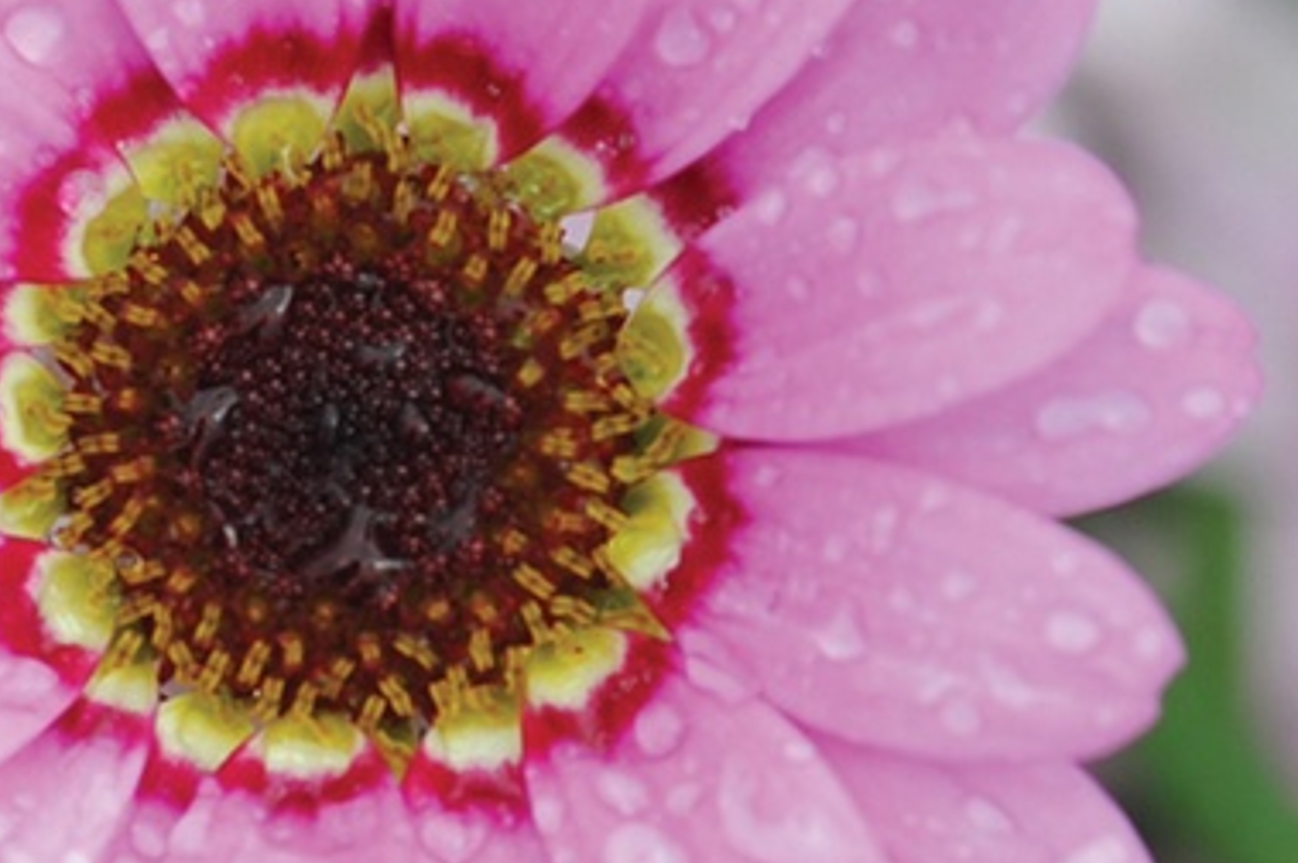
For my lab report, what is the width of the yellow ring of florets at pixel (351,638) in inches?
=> about 0.7 inches
